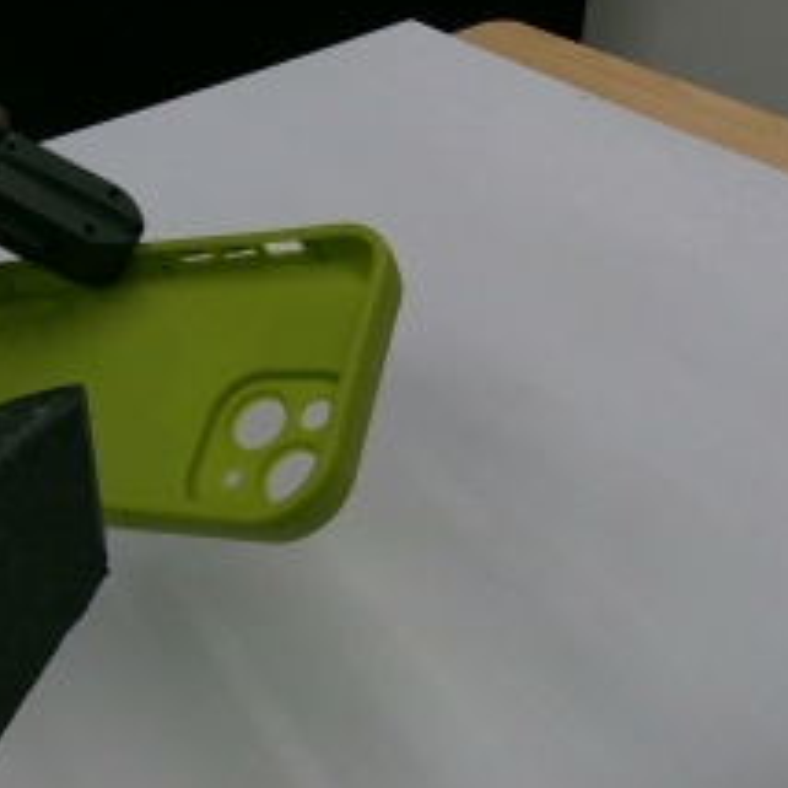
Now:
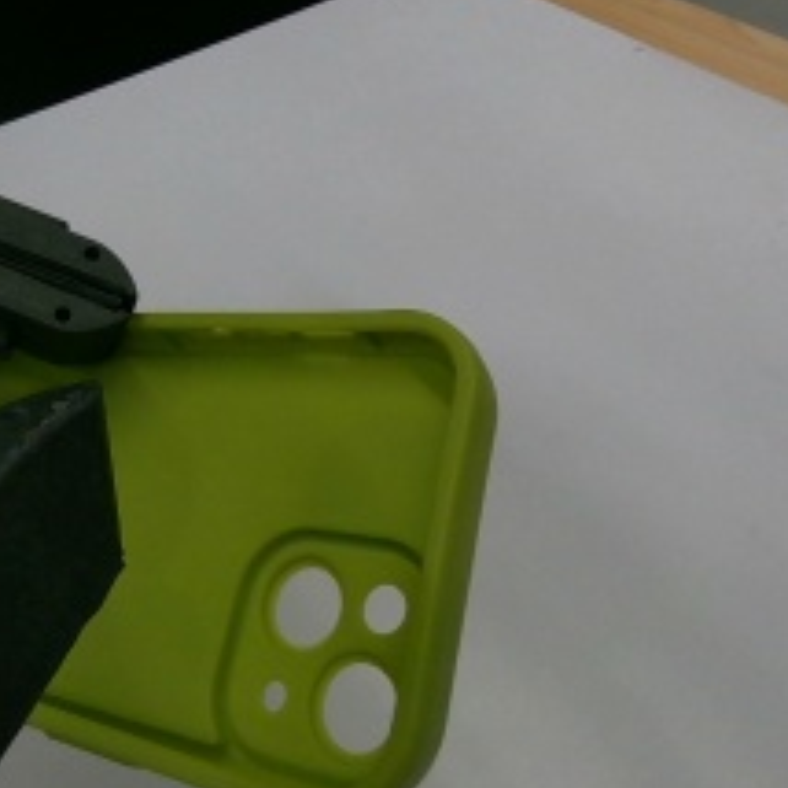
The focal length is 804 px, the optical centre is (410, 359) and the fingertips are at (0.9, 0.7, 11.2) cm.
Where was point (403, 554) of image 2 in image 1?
[329, 379]
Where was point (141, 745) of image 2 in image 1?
[128, 513]
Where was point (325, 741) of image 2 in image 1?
[265, 498]
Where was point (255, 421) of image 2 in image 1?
[223, 304]
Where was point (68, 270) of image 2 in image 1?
[96, 201]
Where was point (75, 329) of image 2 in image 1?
[98, 241]
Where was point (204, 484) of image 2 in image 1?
[179, 353]
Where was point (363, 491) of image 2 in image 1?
[304, 342]
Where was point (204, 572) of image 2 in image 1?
[176, 417]
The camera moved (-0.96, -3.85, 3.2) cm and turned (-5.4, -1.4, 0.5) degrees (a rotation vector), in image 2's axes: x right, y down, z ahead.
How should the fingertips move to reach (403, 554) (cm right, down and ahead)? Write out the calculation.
Same point in image 1: (329, 379)
Lens distortion: small
Corrected for the turn = (329, 379) rotated by (5.4, 1.4, -0.5) degrees = (349, 304)
Parallax in y = 304 - 554 = -250 px
Pixels from centre = 304 - 359 = -55 px
Depth = (focal length * move down - pixels from centre * move ahead) / parallax = (804 * (-3.85) - (-55) * 3.2) / (-250) = (-3095.4 - (-176)) / (-250) = -2919.4 / (-250) = 11.7 cm
Right of the camera = (x - centre x) * depth / focal length = (403 - 410) * 11.7 / 804 = -0.1 cm
Down from the camera = (y - centre y) * depth / focal length = (554 - 359) * 11.7 / 804 = 2.8 cm
From the fingertips = (right, down, depth) - fingertips = (-0.1, 2.8, 11.7) - (0.9, 0.7, 11.2) = (-1.0, 2.1, 0.5) cm
Would closing now pinch that exact spot? no
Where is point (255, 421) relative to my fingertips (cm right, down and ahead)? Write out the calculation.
Same point in image 1: (223, 304)
Lens distortion: small
Corrected for the turn = (223, 304) rotated by (5.4, 1.4, -0.5) degrees = (241, 229)
Parallax in y = 229 - 421 = -192 px
Pixels from centre = 229 - 359 = -130 px
Depth = (focal length * move down - pixels from centre * move ahead) / parallax = (804 * (-3.85) - (-130) * 3.2) / (-192) = (-3095.4 - (-416)) / (-192) = -2679.4 / (-192) = 14.0 cm
Right of the camera = (x - centre x) * depth / focal length = (255 - 410) * 14.0 / 804 = -2.7 cm
Down from the camera = (y - centre y) * depth / focal length = (421 - 359) * 14.0 / 804 = 1.1 cm
From the fingertips = (right, down, depth) - fingertips = (-2.7, 1.1, 14.0) - (0.9, 0.7, 11.2) = (-3.6, 0.4, 2.8) cm
Would closing now pinch that exact spot? no
